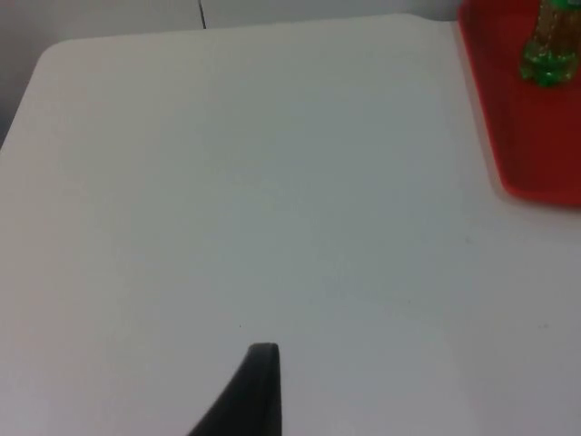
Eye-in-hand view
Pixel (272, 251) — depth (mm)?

About 495 millimetres.

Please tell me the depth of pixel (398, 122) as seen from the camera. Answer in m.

About 0.599 metres.

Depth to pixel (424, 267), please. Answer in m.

About 0.476 metres.

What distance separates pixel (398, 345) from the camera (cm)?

About 43.0 centimetres.

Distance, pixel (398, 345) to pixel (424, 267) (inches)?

About 3.1 inches.

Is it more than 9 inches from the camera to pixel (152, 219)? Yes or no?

Yes.

